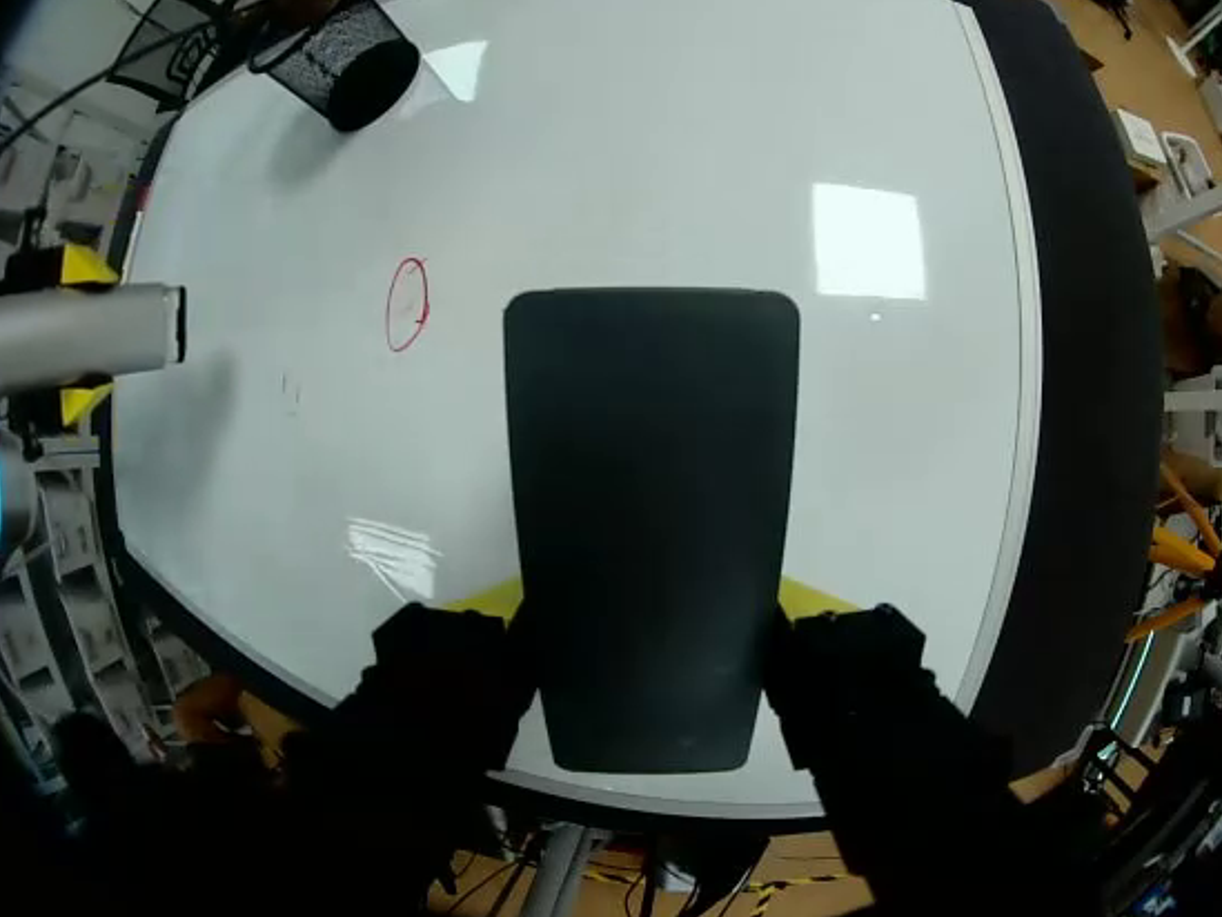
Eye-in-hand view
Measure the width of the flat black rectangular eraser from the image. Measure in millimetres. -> 49
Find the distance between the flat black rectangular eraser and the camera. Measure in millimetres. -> 79
